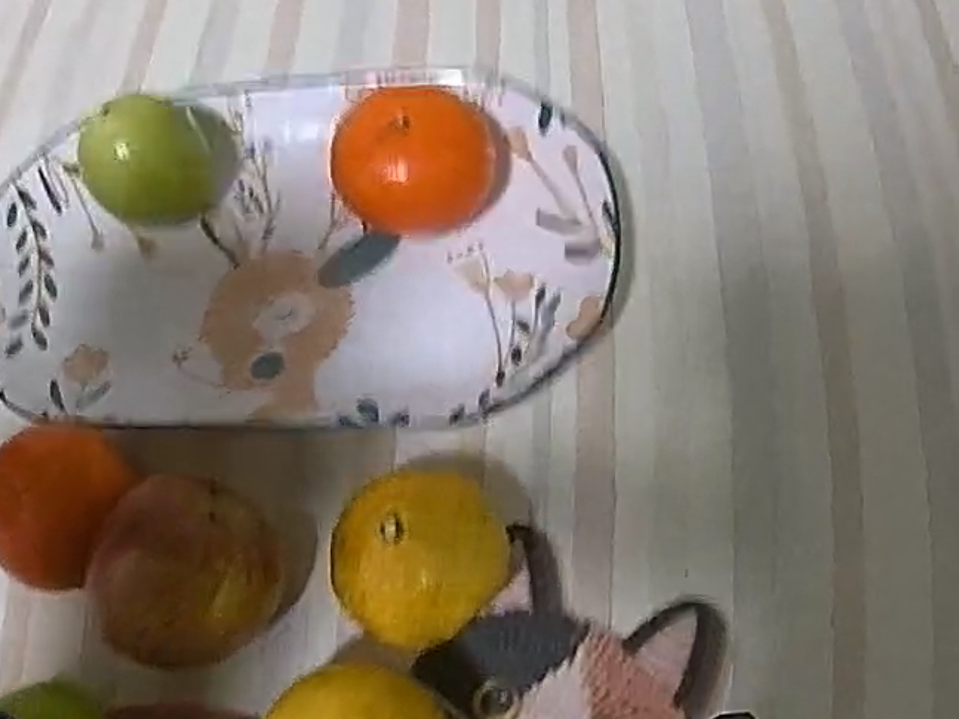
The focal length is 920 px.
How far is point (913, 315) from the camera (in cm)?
31.1
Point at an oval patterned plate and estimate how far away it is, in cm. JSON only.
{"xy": [513, 328], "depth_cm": 33.6}
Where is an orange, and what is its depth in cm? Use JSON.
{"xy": [412, 157], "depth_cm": 31.7}
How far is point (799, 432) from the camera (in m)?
0.31
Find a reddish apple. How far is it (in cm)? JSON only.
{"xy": [187, 572], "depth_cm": 28.2}
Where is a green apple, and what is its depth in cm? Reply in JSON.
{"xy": [157, 157], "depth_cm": 34.0}
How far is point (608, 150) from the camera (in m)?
0.36
